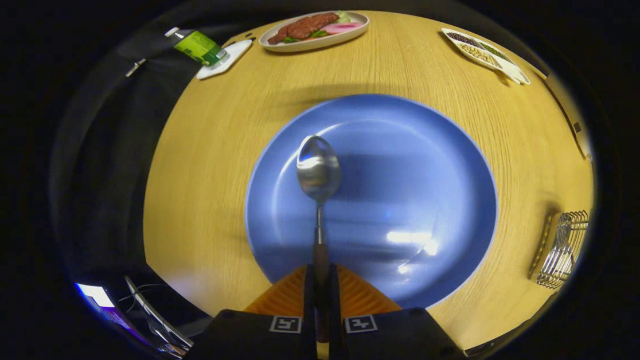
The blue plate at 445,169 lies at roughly thirteen centimetres from the camera.
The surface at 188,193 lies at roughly twenty-two centimetres from the camera.
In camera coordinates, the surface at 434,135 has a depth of fourteen centimetres.
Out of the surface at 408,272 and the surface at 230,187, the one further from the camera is the surface at 230,187.
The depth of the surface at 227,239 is nineteen centimetres.
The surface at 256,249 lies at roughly fourteen centimetres from the camera.
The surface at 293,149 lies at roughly seventeen centimetres from the camera.
